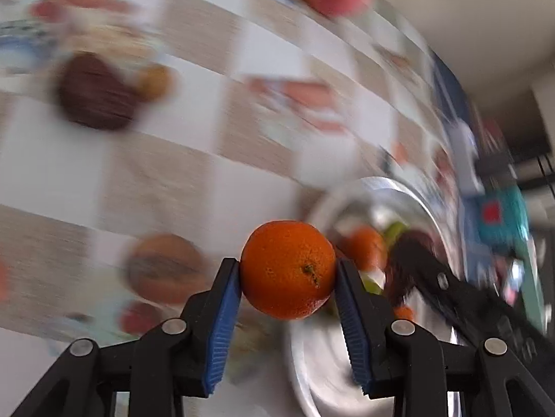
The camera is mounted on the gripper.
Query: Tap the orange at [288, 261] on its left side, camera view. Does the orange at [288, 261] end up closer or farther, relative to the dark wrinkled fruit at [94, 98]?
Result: Farther.
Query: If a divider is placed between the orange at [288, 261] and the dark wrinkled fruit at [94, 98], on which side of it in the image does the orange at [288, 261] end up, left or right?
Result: Right.
